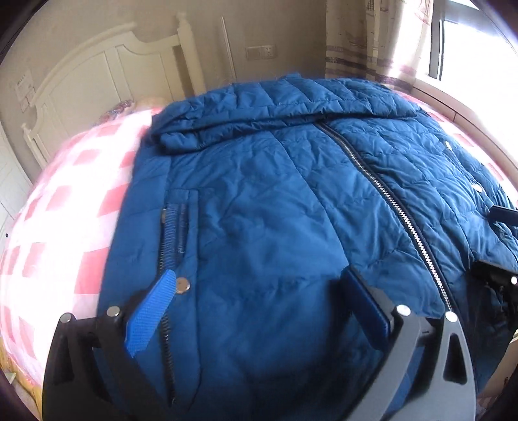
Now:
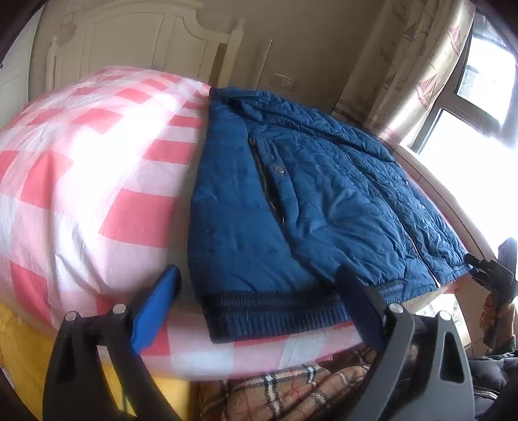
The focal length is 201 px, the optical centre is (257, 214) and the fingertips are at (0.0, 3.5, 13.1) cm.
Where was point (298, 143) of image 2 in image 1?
[239, 177]
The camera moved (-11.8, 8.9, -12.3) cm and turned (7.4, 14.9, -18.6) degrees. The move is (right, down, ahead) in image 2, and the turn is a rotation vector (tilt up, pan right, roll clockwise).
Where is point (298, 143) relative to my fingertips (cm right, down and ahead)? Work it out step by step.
Same point in image 1: (239, 177)
Lens distortion: small
With the camera's turn undone = (239, 177) rotated by (-7.4, -14.9, 18.6) degrees = (195, 189)
Shift in x = 195 - 298 = -103 px
Pixels from centre = 195 - 257 = -62 px
Depth = (focal length * move right - pixels from centre * move ahead) / shift = (201 * (-11.8) - (-62) * (-12.3)) / (-103) = (-2371.8 - 762.6) / (-103) = -3134.4 / (-103) = 30.4 cm
Right of the camera: about 6.5 cm
Down from the camera: about -11.3 cm
Offset = (right, down, depth) - fingertips = (6.5, -11.3, 30.4) - (0.0, 3.5, 13.1) = (6.5, -14.8, 17.3) cm
Between the fingers? no
